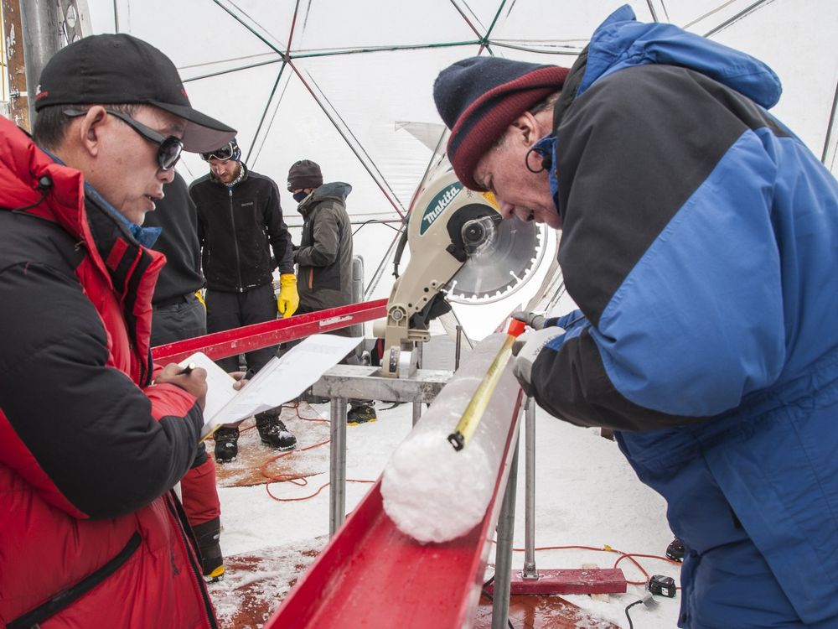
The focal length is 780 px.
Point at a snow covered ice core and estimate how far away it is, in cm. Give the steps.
Pixel: (445, 471)
Opposite edges: (413, 537), (505, 335)
Size in pixels = √((505 - 413)² + (537 - 335)²) = 222 px
Real size ≈ 27.5 cm
Distance = focal length · real size / size in pixels = 780 · 27.5 / 222 = 96.6 cm
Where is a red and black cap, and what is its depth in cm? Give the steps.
Pixel: (126, 83)
Opposite edges: (52, 58), (235, 130)
Size in pixels = √((235 - 52)² + (130 - 58)²) = 197 px
Real size ≈ 27.9 cm
Distance = focal length · real size / size in pixels = 780 · 27.9 / 197 = 110.5 cm
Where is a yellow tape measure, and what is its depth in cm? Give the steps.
Pixel: (483, 392)
Opposite edges: (455, 449), (520, 321)
Size in pixels = √((520 - 455)² + (449 - 321)²) = 144 px
Real size ≈ 17.8 cm
Distance = focal length · real size / size in pixels = 780 · 17.8 / 144 = 96.4 cm
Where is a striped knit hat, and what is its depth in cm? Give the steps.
Pixel: (487, 104)
Opposite edges: (448, 142), (535, 64)
Size in pixels = √((535 - 448)² + (142 - 64)²) = 117 px
Real size ≈ 17.6 cm
Distance = focal length · real size / size in pixels = 780 · 17.6 / 117 = 117.3 cm
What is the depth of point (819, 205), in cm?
88.8
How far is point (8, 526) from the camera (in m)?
0.96
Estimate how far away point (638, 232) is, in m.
0.83
